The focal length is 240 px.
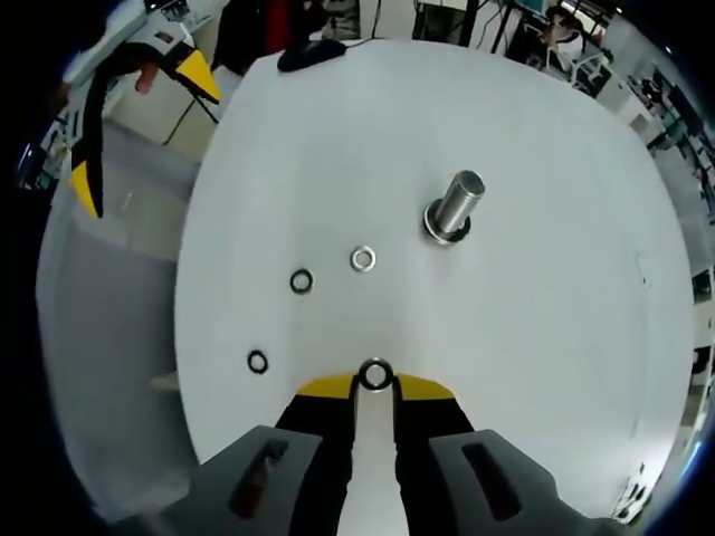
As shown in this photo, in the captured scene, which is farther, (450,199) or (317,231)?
(317,231)

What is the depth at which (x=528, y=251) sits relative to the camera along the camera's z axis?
0.173 m

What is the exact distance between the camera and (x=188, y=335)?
165 mm

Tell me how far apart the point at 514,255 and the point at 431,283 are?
8.1 cm

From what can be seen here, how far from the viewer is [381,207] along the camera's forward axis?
0.609 feet

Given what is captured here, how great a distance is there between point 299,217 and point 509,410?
0.778ft

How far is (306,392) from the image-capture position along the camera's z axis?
82mm

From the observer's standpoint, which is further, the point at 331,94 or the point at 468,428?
the point at 331,94

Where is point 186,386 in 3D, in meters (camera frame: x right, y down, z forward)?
(-0.168, 0.106, 0.154)

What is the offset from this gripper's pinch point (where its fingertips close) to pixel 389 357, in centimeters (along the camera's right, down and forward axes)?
(1.2, -0.2, 3.3)

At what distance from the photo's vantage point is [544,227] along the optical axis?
0.179m

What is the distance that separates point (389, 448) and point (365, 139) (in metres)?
0.270

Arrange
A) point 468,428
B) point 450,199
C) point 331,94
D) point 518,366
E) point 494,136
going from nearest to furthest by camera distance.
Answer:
point 468,428
point 450,199
point 518,366
point 494,136
point 331,94

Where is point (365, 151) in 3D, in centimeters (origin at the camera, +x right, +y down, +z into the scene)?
(0.0, -11.4, 20.1)

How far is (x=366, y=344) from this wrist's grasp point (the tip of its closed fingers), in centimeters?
3.8

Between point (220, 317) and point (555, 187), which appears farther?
point (555, 187)

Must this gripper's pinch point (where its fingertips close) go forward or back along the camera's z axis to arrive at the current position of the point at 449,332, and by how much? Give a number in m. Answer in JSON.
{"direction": "forward", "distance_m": 0.036}

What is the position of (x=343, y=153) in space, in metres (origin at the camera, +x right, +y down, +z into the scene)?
(-0.021, -0.112, 0.201)

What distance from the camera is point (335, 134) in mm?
208

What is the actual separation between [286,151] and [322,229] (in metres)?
0.101

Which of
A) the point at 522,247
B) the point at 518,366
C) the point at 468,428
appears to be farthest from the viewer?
the point at 522,247

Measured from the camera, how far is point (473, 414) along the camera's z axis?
144 millimetres

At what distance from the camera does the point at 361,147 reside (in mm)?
202

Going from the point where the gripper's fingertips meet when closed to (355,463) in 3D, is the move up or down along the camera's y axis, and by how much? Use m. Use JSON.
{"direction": "down", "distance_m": 0.085}

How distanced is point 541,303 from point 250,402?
0.834 ft

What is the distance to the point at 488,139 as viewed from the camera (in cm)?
20.5

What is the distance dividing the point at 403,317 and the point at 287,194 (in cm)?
14.1
